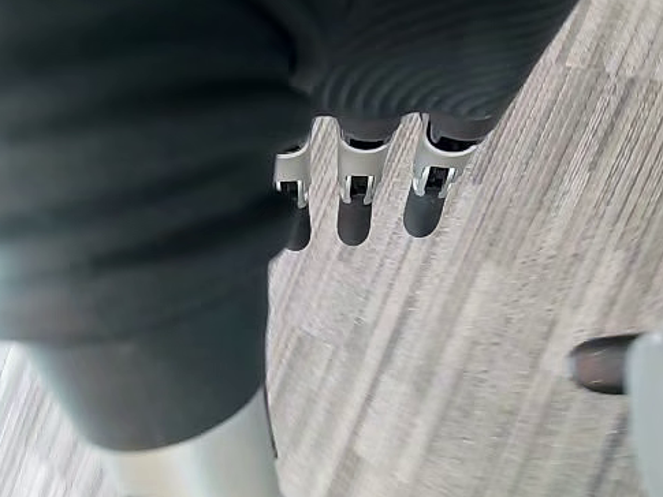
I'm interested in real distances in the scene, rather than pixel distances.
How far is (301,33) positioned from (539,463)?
23.41 inches

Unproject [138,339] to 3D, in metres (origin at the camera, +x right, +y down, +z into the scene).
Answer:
(-0.026, 0.012, 0.053)

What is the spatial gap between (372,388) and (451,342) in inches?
5.34

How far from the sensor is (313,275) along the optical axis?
668 millimetres

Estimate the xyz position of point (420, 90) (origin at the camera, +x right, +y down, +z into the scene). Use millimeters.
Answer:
(18, -32, 87)

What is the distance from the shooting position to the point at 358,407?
606 mm

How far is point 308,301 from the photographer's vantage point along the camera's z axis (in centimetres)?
66.5

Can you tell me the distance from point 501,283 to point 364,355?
0.718 feet

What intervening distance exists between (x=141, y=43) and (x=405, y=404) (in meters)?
0.603

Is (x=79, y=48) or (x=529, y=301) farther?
(x=529, y=301)

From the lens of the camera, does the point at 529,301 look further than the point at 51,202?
Yes

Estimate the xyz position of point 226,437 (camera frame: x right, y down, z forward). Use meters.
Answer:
(-0.016, 0.029, 0.062)

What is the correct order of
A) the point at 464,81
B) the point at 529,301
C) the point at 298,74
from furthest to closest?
the point at 529,301 → the point at 464,81 → the point at 298,74

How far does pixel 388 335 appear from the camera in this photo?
60.5 cm

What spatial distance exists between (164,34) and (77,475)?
1.028 meters

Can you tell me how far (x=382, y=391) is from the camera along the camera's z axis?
23.47 inches

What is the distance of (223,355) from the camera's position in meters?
0.061

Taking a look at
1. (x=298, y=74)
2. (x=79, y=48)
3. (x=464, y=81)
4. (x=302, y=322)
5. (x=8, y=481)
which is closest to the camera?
(x=79, y=48)

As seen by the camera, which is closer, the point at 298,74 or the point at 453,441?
the point at 298,74

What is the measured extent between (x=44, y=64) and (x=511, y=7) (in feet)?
0.213

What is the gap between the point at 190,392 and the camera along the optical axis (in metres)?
0.059

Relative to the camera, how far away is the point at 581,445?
1.600 feet

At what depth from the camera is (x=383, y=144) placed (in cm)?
15.1
